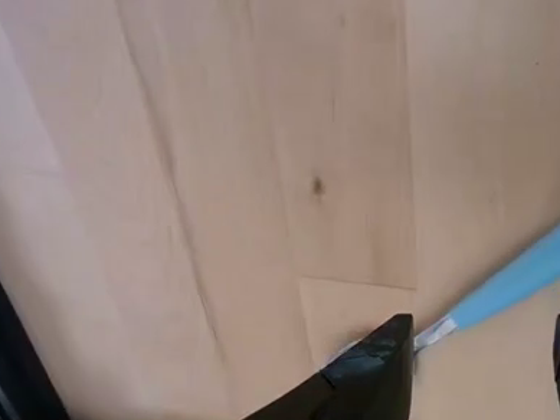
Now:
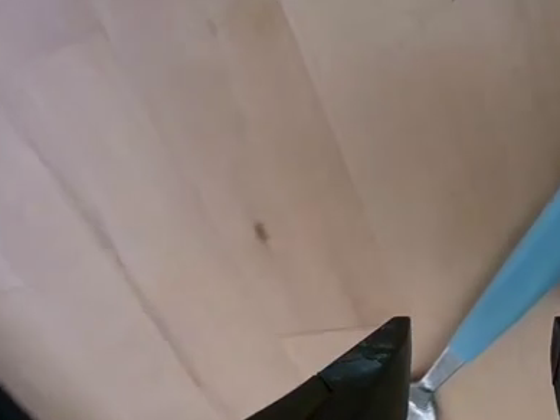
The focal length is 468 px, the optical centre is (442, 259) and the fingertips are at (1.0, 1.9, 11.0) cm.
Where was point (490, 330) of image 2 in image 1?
[487, 308]
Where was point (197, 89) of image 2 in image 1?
[308, 62]
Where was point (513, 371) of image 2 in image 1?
[499, 342]
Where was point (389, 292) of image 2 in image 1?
[408, 260]
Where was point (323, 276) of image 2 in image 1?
[358, 236]
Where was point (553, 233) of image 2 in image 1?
[558, 245]
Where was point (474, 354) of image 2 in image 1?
[468, 324]
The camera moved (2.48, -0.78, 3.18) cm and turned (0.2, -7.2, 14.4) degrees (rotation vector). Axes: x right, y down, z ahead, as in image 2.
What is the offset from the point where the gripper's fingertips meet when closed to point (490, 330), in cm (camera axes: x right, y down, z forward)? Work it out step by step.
In image 1: (487, 308)
Lens distortion: small
Without the rotation = (487, 308) rotated by (-0.2, 7.2, -14.4) degrees = (558, 290)
Disparity in x = 558 - 490 = 68 px
Pixels from centre = 558 - 442 = 116 px
Depth = (focal length * move right - pixels from centre * move ahead) / disparity = (468 * 2.48 - 116 * 3.18) / 68 = (1160.64 - 368.88) / 68 = 791.76 / 68 = 11.6 cm
Right of the camera = (x - centre x) * depth / focal length = (490 - 442) * 11.6 / 468 = 1.2 cm
Down from the camera = (y - centre y) * depth / focal length = (330 - 259) * 11.6 / 468 = 1.8 cm
From the fingertips = (right, down, depth) - fingertips = (1.2, 1.8, 11.6) - (1.0, 1.9, 11.0) = (0.2, -0.1, 0.6) cm
Would closing now pinch that exact spot? maybe
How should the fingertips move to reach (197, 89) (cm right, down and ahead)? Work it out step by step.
In image 1: (308, 62)
Lens distortion: small
Without the rotation = (308, 62) rotated by (-0.2, 7.2, -14.4) degrees = (327, 101)
Disparity in x = 327 - 197 = 130 px
Pixels from centre = 327 - 442 = -115 px
Depth = (focal length * move right - pixels from centre * move ahead) / disparity = (468 * 2.48 - (-115) * 3.18) / 130 = (1160.64 - (-365.7)) / 130 = 1526.34 / 130 = 11.7 cm
Right of the camera = (x - centre x) * depth / focal length = (197 - 442) * 11.7 / 468 = -6.1 cm
Down from the camera = (y - centre y) * depth / focal length = (89 - 259) * 11.7 / 468 = -4.2 cm
From the fingertips = (right, down, depth) - fingertips = (-6.1, -4.2, 11.7) - (1.0, 1.9, 11.0) = (-7.1, -6.1, 0.7) cm
Would closing now pinch that exact spot? no
